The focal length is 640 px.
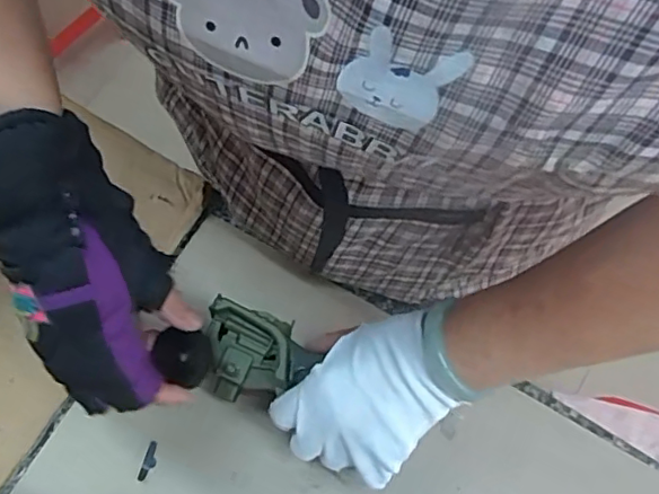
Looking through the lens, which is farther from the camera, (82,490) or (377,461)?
(82,490)

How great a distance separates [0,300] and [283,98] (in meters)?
0.41

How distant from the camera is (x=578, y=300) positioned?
339 mm

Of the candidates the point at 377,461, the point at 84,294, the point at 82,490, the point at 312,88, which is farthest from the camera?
the point at 82,490

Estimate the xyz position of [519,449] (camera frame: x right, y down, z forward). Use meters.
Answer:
(0.146, 0.160, 0.508)

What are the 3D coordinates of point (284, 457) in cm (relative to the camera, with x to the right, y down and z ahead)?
(-3.6, 16.5, 48.5)

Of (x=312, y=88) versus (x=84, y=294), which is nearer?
(x=312, y=88)

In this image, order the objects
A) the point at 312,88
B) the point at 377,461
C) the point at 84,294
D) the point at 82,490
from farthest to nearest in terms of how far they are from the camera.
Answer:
the point at 82,490 > the point at 377,461 > the point at 84,294 > the point at 312,88

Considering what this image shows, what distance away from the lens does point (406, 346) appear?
41.2cm

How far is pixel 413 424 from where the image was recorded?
0.41 meters

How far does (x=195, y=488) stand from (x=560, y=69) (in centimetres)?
41.1

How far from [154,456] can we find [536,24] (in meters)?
0.42

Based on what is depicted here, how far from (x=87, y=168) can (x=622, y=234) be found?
28.4cm

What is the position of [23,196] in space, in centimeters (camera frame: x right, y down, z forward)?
(-16.7, -2.7, 33.1)

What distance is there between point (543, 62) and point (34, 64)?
27.6cm

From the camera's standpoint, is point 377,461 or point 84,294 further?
point 377,461

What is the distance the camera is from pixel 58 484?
0.47 metres

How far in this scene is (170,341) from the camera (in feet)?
1.40

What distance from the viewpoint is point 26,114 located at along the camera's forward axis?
329 millimetres

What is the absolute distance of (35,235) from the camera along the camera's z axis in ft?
1.10

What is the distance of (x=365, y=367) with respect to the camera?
41.5 cm

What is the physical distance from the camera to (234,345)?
0.46 m
